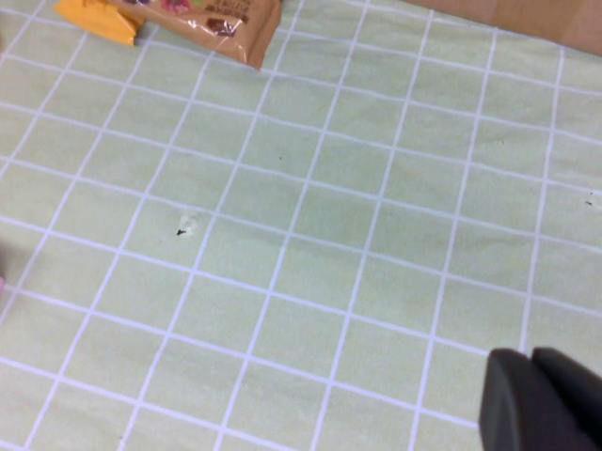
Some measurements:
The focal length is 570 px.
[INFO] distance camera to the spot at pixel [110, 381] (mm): 314
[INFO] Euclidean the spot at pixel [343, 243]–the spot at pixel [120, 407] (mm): 156
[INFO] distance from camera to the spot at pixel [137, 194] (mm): 365
